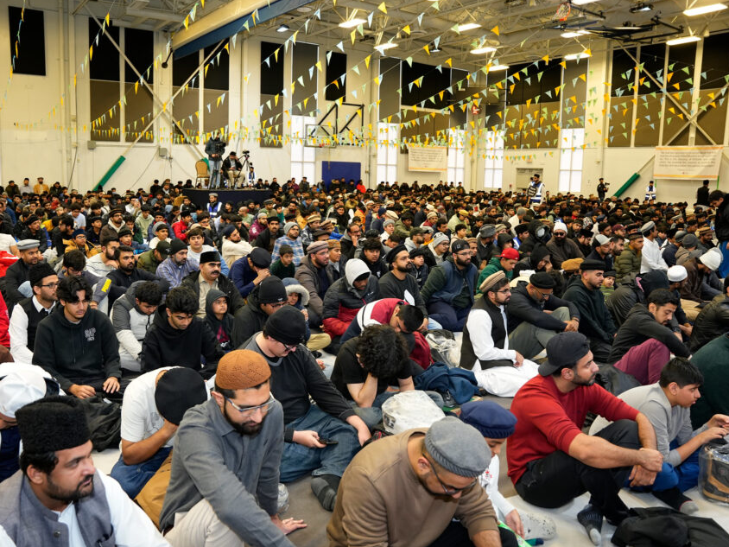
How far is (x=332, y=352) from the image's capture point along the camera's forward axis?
567cm

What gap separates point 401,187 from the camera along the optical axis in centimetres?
2203

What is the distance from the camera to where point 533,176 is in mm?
24640

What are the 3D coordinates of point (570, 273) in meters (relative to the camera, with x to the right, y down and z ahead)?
(2.64, 0.00, 7.54)

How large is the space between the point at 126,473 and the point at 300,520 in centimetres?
90

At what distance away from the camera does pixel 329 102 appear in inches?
938

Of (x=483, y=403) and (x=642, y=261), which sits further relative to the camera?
(x=642, y=261)

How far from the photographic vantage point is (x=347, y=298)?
561cm

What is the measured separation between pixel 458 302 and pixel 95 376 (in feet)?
13.1

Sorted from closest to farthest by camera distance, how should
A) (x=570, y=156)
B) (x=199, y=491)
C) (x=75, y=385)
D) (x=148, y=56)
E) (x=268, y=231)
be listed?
(x=199, y=491)
(x=75, y=385)
(x=268, y=231)
(x=148, y=56)
(x=570, y=156)

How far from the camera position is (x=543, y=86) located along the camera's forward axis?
81.2 ft

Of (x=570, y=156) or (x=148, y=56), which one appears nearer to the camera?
(x=148, y=56)

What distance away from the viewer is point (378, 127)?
2528 centimetres

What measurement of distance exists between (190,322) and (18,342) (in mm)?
1346

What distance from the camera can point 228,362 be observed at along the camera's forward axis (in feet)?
7.24

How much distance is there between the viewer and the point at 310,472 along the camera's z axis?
11.5 feet

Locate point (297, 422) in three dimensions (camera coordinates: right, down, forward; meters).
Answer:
(-0.40, 0.89, 3.48)

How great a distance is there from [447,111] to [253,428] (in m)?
24.9

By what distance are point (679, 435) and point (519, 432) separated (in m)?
1.01

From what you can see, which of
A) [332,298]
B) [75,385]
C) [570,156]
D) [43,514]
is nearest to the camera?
[43,514]

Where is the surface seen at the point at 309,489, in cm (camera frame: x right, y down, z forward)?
(-32, 125, 336)

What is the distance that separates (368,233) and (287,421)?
206 inches

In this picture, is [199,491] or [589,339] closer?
[199,491]
